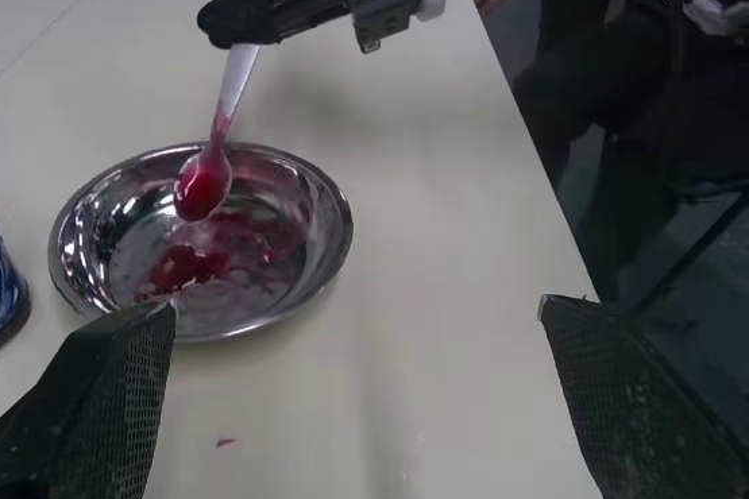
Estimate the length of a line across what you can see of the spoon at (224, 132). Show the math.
True size ≈ 9.6 cm
Opposite edges: (188, 220), (260, 47)
Size in pixels = √((260 - 188)² + (220 - 47)²) = 187 px
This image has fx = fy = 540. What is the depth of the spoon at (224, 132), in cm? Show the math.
Depth = focal length · true size / size in pixels = 540 · 9.6 / 187 = 27.7 cm
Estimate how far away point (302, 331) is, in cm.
23.0
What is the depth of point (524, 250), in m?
0.27
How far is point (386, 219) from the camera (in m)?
0.28
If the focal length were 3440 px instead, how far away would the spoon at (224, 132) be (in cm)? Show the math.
Depth = focal length · true size / size in pixels = 3440 · 9.6 / 187 = 176.6 cm
